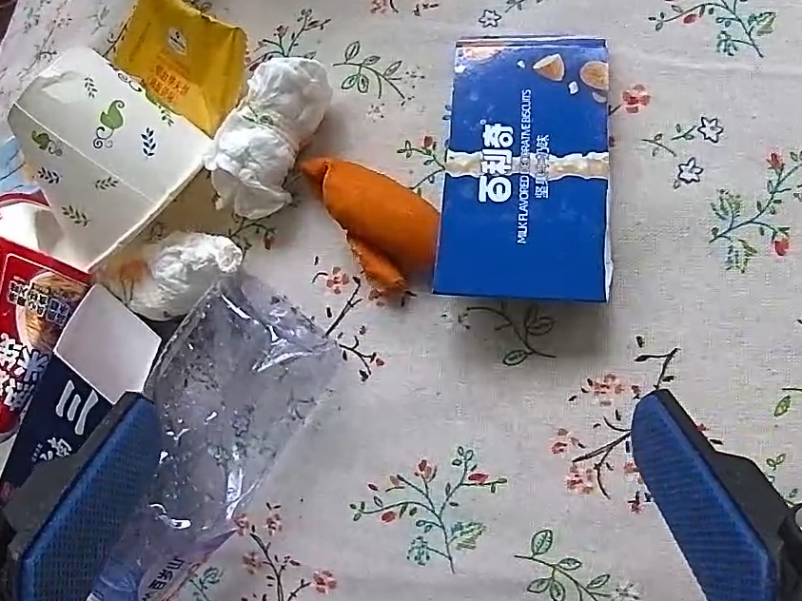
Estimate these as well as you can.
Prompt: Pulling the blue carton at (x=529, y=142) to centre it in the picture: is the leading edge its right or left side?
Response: Left.

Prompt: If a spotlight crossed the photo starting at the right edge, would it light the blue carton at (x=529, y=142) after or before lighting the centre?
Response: Before.

